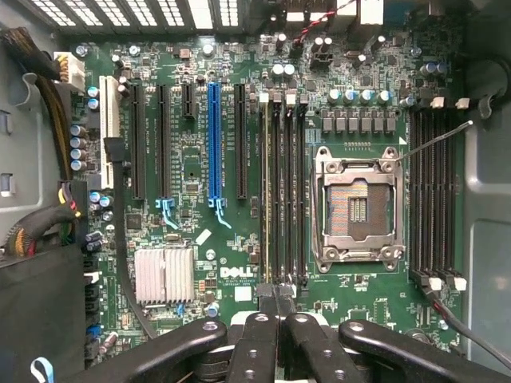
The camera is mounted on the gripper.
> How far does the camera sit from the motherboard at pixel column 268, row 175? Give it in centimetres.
roughly 25.5 centimetres
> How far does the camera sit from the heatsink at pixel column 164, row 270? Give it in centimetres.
roughly 24.7 centimetres
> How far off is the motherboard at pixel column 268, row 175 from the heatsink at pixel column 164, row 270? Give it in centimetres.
roughly 11.2 centimetres
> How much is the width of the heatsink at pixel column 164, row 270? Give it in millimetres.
roughly 45 millimetres
